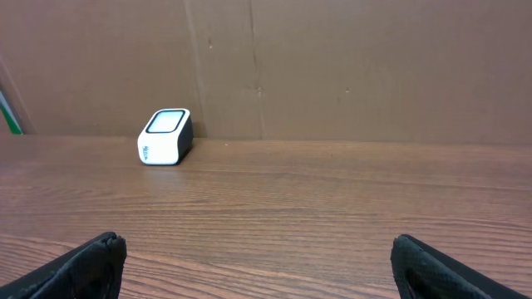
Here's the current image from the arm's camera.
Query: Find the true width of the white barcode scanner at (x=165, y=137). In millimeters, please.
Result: Looks like 111 millimeters.
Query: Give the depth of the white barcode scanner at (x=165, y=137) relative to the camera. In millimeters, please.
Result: 550 millimeters.
